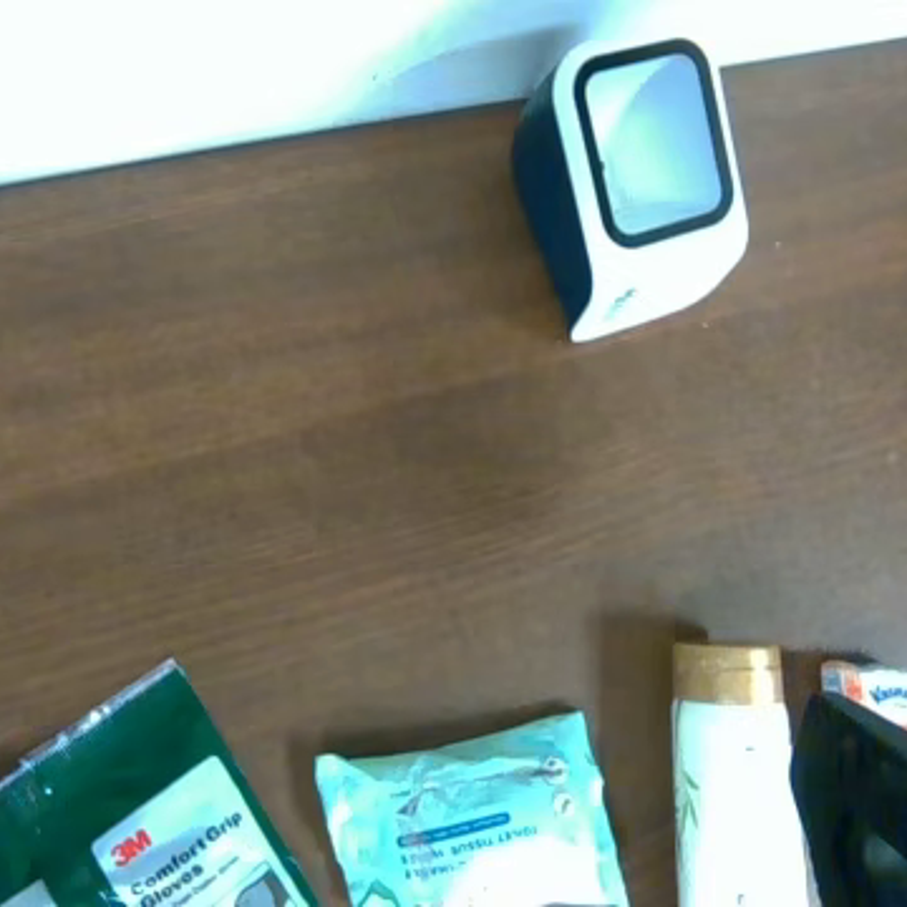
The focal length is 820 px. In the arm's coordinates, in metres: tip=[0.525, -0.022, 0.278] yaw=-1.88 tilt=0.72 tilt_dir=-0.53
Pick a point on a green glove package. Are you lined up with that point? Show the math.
Green glove package: pixel (127, 822)
Going straight down, the gripper lands at: (275, 676)
Error right in the picture: about -0.059 m
Error up in the picture: about -0.058 m
Picture right, in the arm's axes = (cos(yaw), sin(yaw)) = (cos(-1.88), sin(-1.88)) = (-0.304, -0.953)
Picture up, in the arm's axes = (-sin(yaw), cos(yaw)) = (0.953, -0.304)
Move = error right * picture right + error up * picture up = -0.059 * (-0.304, -0.953) + (-0.058) * (0.953, -0.304) = (-0.037, 0.074) m
Goal = tip + move = (0.525, -0.022) + (-0.037, 0.074) = (0.488, 0.052) m
Length of the move = sqrt((-0.037)^2 + 0.074^2) = 0.083 m
Lined up (within 0.02 m)? 0.083 >= 0.02, so no
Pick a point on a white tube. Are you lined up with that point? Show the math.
White tube: pixel (741, 857)
Going straight down, the gripper lands at: (275, 676)
Error right in the picture: about 0.203 m
Error up in the picture: about -0.077 m
Picture right, in the arm's axes = (cos(yaw), sin(yaw)) = (cos(-1.88), sin(-1.88)) = (-0.304, -0.953)
Picture up, in the arm's axes = (-sin(yaw), cos(yaw)) = (0.953, -0.304)
Move = error right * picture right + error up * picture up = 0.203 * (-0.304, -0.953) + (-0.077) * (0.953, -0.304) = (-0.135, -0.170) m
Goal = tip + move = (0.525, -0.022) + (-0.135, -0.170) = (0.390, -0.192) m
Length of the move = sqrt((-0.135)^2 + (-0.170)^2) = 0.217 m
Lined up (within 0.02 m)? 0.217 >= 0.02, so no
